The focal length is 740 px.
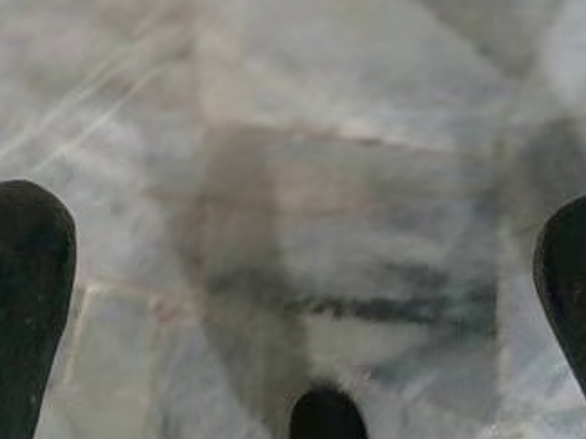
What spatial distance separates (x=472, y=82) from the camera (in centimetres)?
69.3

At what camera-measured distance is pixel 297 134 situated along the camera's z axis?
687 millimetres

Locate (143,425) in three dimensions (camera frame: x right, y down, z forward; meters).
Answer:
(-0.135, 0.187, 0.675)

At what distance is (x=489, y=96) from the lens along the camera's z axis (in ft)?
2.274

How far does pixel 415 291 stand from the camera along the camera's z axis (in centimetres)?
68.5

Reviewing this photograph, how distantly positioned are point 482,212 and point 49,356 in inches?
24.76

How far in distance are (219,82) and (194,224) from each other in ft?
0.446

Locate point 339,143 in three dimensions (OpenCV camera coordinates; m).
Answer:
(0.043, -0.071, 0.688)

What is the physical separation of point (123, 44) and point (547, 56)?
1.313ft

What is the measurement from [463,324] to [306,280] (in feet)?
0.486

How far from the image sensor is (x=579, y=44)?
70.0 cm

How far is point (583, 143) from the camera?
0.696 metres

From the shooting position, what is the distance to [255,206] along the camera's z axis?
68.4cm

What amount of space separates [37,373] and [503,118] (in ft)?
2.152

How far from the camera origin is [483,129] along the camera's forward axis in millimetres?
692

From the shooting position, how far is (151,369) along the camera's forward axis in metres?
0.676

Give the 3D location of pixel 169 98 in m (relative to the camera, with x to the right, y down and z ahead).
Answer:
(-0.116, -0.114, 0.685)

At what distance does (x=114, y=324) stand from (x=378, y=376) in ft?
0.804
